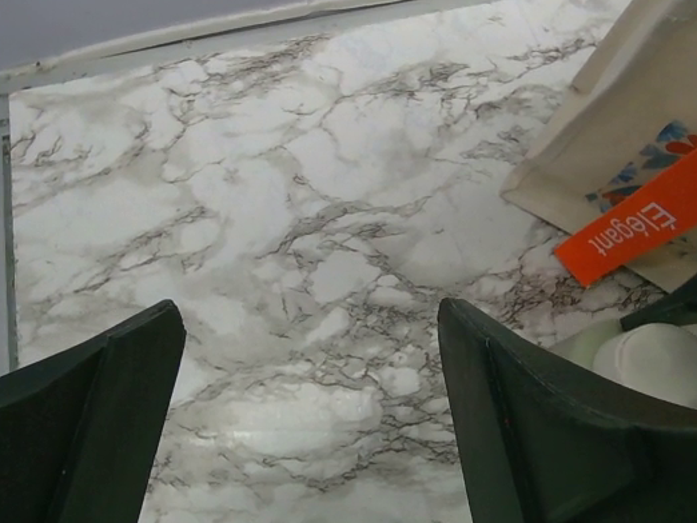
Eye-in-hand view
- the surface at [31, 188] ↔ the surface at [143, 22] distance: 19.6 cm.
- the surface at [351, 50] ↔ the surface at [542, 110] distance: 19.2 cm.
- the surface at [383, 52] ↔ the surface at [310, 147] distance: 12.9 cm.
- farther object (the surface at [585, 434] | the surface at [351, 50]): The surface at [351, 50].
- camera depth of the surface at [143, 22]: 50.2 cm.
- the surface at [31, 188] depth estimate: 45.1 cm.
